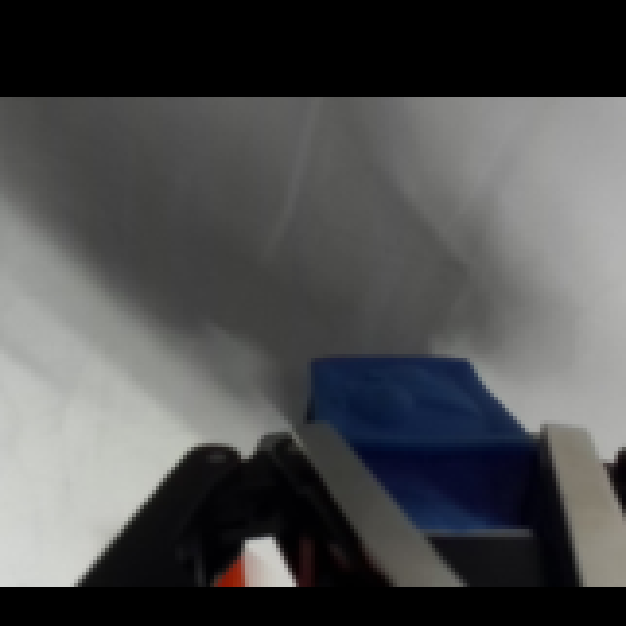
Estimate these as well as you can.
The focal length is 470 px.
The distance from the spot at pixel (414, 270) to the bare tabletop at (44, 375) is 0.148 meters.
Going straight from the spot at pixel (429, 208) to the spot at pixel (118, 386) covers 0.136 meters.
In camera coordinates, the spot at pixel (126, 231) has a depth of 0.168 meters.
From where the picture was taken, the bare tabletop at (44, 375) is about 0.182 meters away.
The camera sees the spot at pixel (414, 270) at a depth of 0.174 meters.
